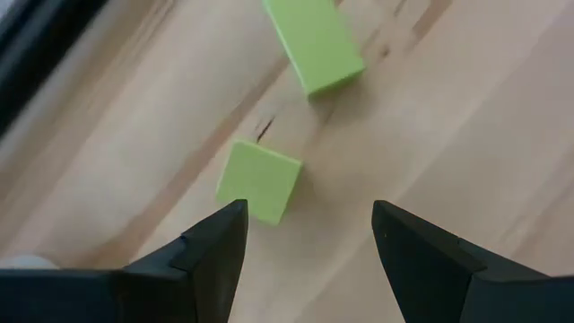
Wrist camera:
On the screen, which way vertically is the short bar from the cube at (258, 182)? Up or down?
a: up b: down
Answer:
a
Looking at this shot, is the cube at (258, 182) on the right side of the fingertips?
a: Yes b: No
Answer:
b
